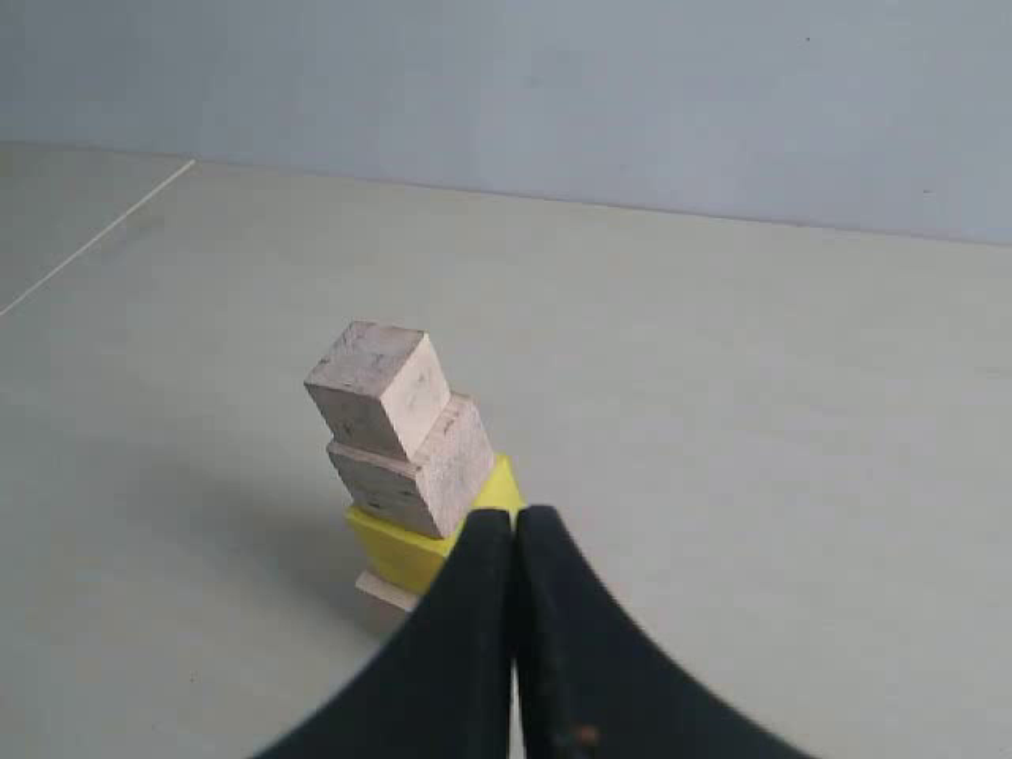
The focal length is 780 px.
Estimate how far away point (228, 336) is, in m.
0.729
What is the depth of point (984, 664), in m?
0.400
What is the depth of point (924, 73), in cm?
55.2
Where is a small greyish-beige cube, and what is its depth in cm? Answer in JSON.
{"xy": [377, 388], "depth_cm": 30.9}
